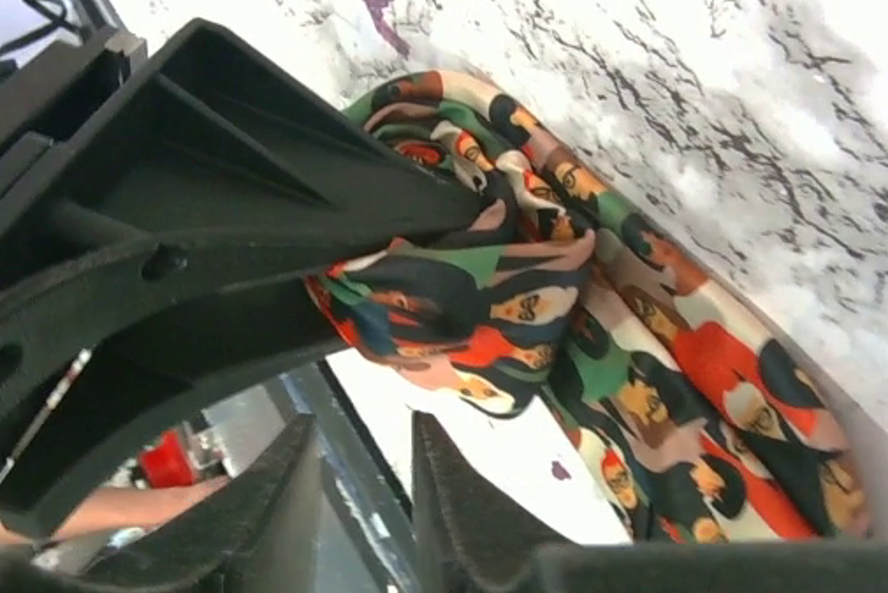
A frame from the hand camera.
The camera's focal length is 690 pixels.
Say how far the tool tip is from the cloth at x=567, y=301.
[A] 9.2 centimetres
[B] 5.3 centimetres
Answer: [B] 5.3 centimetres
